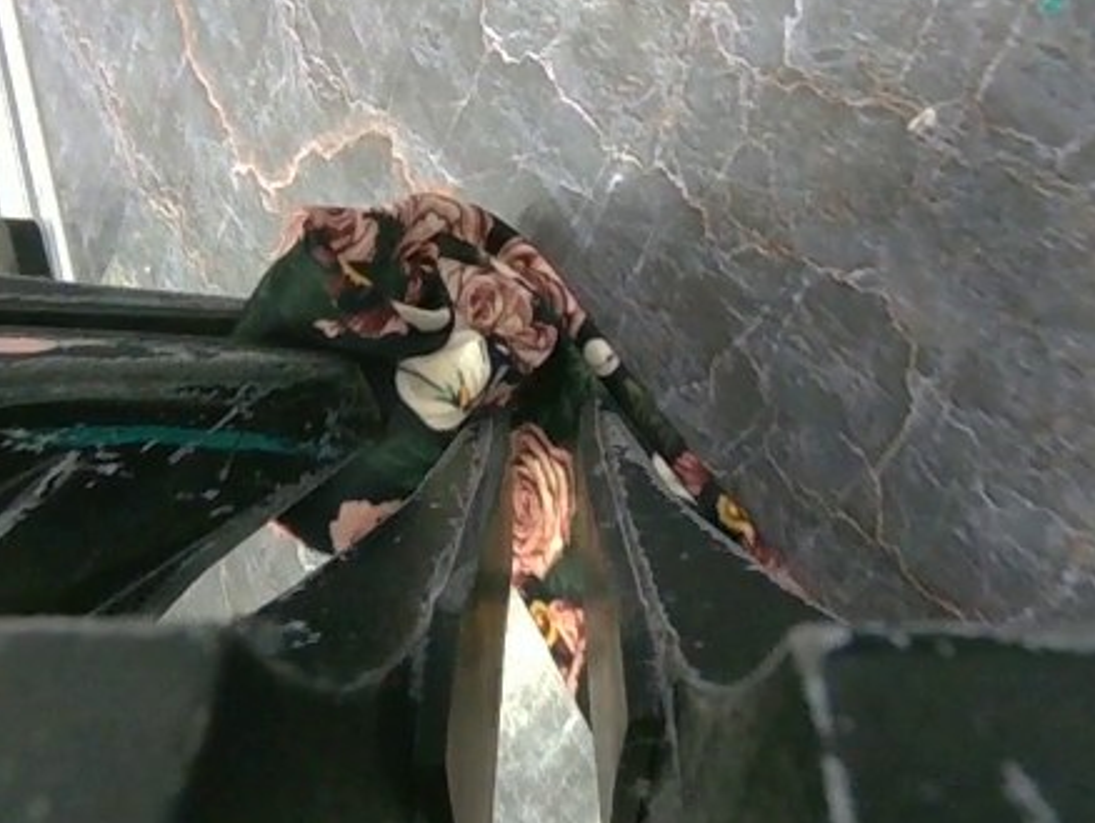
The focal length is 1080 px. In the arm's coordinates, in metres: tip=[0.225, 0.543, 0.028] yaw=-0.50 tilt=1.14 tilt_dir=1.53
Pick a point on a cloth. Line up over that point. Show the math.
Cloth: pixel (408, 283)
Going straight down, the gripper lands at: (543, 432)
Error right in the picture ≈ -0.003 m
Error up in the picture ≈ 0.020 m
Picture right, in the arm's axes = (cos(yaw), sin(yaw)) = (cos(-0.50), sin(-0.50)) = (0.878, -0.479)
Picture up, in the arm's axes = (-sin(yaw), cos(yaw)) = (0.479, 0.878)
Move = error right · picture right + error up · picture up = -0.003 · (0.878, -0.479) + 0.020 · (0.479, 0.878) = (0.007, 0.019) m
New position = tip + move = (0.225, 0.543) + (0.007, 0.019) = (0.232, 0.562) m
Length of the move = √(0.007² + 0.019²) = 0.02025 m
Lined up to begin with (within 0.02 m)? 0.02025 ≥ 0.02, so no
